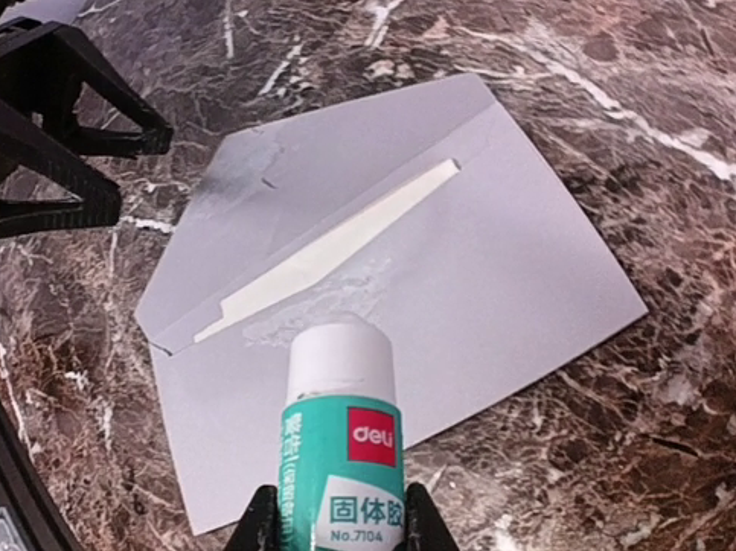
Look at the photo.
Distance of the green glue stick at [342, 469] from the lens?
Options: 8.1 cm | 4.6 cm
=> 8.1 cm
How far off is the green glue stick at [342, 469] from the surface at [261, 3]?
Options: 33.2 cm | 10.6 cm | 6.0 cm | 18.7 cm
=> 33.2 cm
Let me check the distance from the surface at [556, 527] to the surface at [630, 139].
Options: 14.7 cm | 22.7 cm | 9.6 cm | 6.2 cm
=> 14.7 cm
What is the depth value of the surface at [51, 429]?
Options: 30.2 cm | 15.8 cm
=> 30.2 cm
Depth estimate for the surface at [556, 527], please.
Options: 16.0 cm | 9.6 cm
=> 16.0 cm
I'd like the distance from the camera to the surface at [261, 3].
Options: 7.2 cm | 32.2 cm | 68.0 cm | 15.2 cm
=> 32.2 cm
